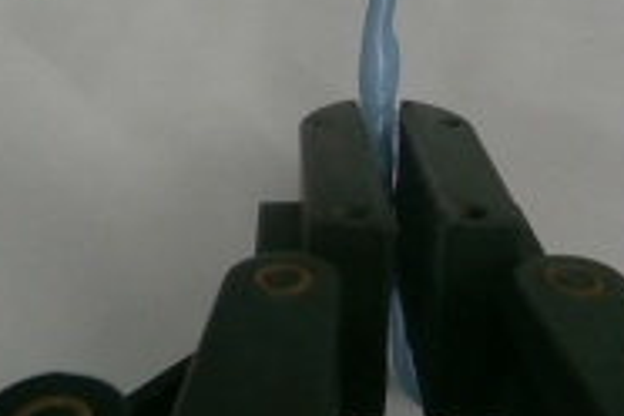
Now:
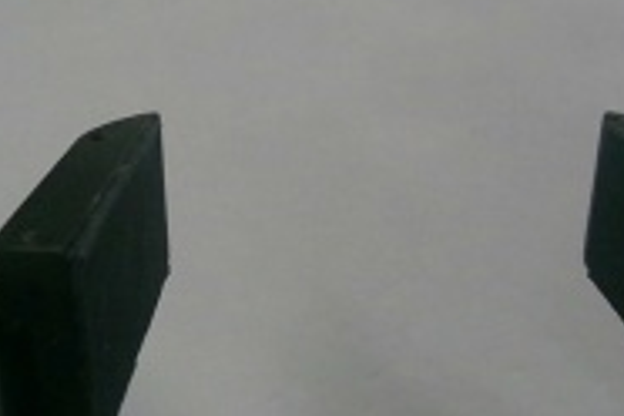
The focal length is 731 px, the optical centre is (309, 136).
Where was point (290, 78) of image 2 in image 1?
hidden
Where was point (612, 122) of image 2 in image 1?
on the gripper
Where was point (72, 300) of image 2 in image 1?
on the gripper
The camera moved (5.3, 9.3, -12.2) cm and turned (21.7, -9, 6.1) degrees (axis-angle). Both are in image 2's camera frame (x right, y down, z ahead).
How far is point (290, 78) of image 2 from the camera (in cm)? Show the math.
Match in image 1: hidden, so can't triangulate
Depth by eye ≈ 22.3 cm
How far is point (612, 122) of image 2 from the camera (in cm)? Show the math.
Match in image 1: it moves with the camera, so can't triangulate
Depth by eye ≈ 10.2 cm
